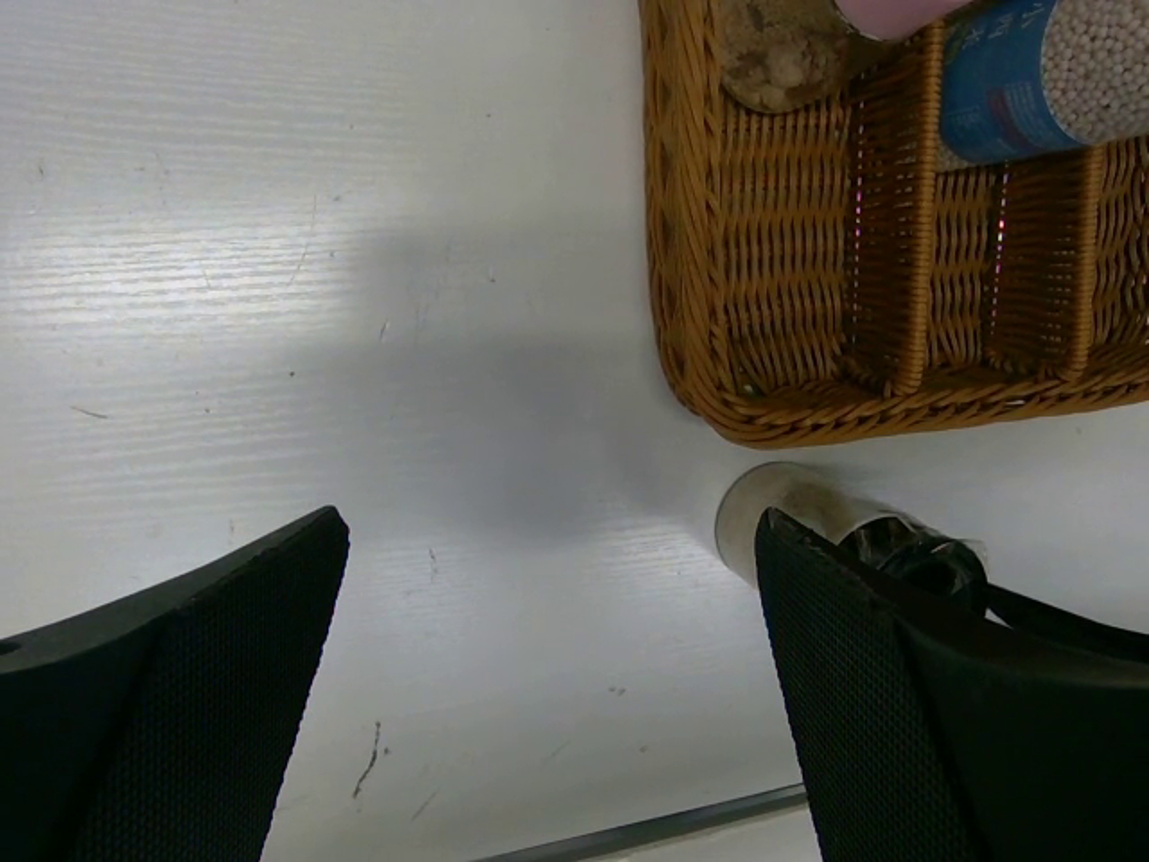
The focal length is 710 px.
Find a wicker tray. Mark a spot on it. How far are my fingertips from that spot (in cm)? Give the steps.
Where the fingertips would meet: at (545, 516), depth ~ 14.9 cm
Wicker tray: at (848, 291), depth ~ 33.6 cm
Ahead = object depth - fingertip depth = 33.6 - 14.9 = 18.7 cm
Right of the fingertips ~ 13.7 cm
Down from the fingertips ~ -8.6 cm
Straight-line distance = sqrt(ahead**2 + right**2 + down**2) = sqrt(18.7**2 + 13.7**2 + (-8.6)**2) = 24.7 cm
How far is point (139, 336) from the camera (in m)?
0.269
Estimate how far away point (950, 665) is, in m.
0.070
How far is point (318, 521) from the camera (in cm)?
13.6
